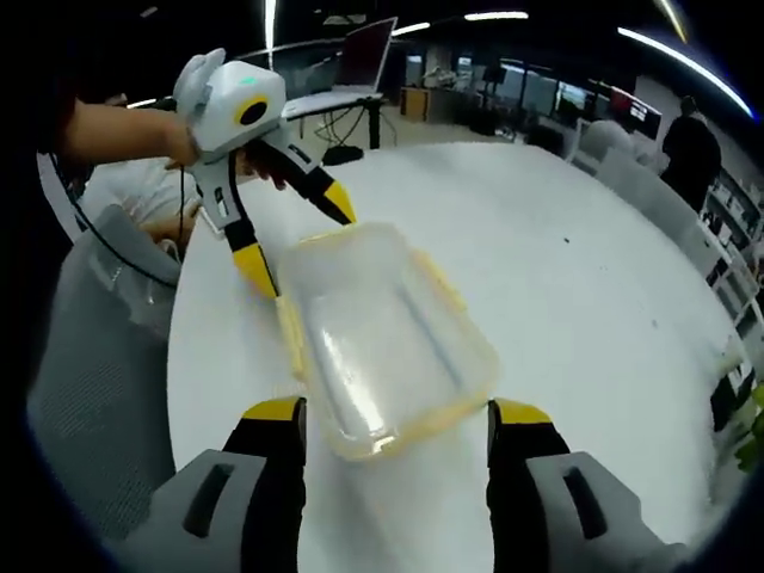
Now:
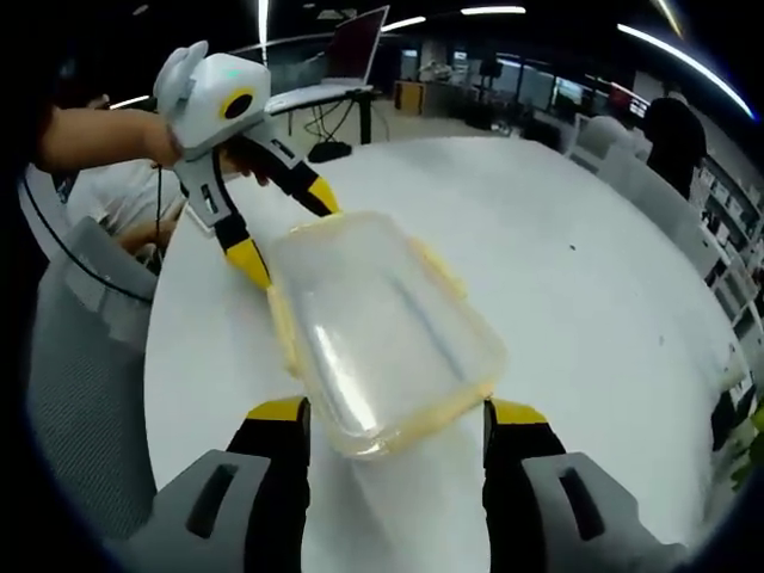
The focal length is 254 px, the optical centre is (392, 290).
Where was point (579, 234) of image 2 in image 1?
[577, 236]
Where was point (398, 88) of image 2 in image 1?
[403, 95]
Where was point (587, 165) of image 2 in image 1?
[588, 169]
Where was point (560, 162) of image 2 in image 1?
[562, 167]
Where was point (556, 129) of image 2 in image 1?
[560, 134]
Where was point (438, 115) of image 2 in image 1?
[443, 121]
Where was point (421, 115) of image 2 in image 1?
[426, 120]
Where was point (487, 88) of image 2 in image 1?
[491, 95]
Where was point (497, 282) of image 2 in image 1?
[497, 273]
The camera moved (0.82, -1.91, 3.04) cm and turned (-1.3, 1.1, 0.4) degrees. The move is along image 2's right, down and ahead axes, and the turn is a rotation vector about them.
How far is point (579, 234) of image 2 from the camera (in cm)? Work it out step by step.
In image 1: (577, 236)
Lens distortion: too large to triangulate
Estimated depth ≈ 33.5 cm
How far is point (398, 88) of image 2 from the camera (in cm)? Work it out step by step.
In image 1: (403, 95)
Lens distortion: too large to triangulate
Estimated depth ≈ 379.1 cm
